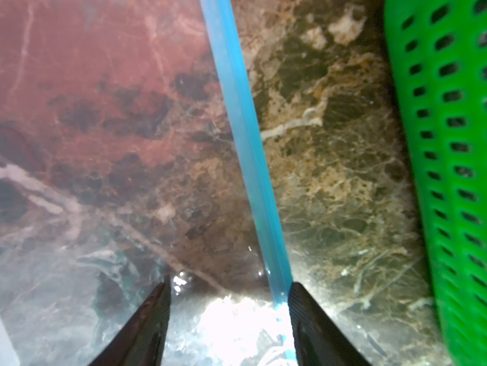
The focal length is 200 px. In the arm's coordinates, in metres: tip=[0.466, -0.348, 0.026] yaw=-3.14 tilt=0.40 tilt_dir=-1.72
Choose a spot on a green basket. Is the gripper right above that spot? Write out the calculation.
Green basket: at (455, 42)
Where the gripper would land: (227, 289)
Gap right in the image ≈ 0.060 m
Gap up in the image ≈ 0.087 m
Image right, in the arm's axes = (cos(yaw), sin(yaw)) = (cos(-3.14), sin(-3.14)) = (-1.000, -0.002)
Image up, in the arm's axes = (-sin(yaw), cos(yaw)) = (0.002, -1.000)
Move = gap right × image right + gap up × image up = 0.060 × (-1.000, -0.002) + 0.087 × (0.002, -1.000) = (-0.060, -0.087) m
Goal = tip + move = (0.466, -0.348) + (-0.060, -0.087) = (0.406, -0.435) m
Length of the move = √((-0.060)² + (-0.087)²) = 0.106 m
Lined up (within 0.02 m)? 0.106 ≥ 0.02, so no
